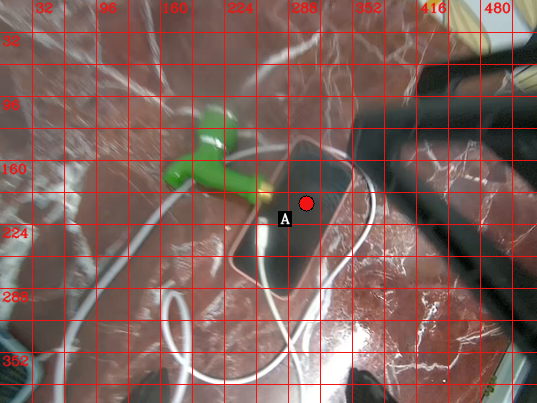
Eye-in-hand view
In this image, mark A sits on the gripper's right.
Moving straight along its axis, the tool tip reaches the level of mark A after 200 millimetres.
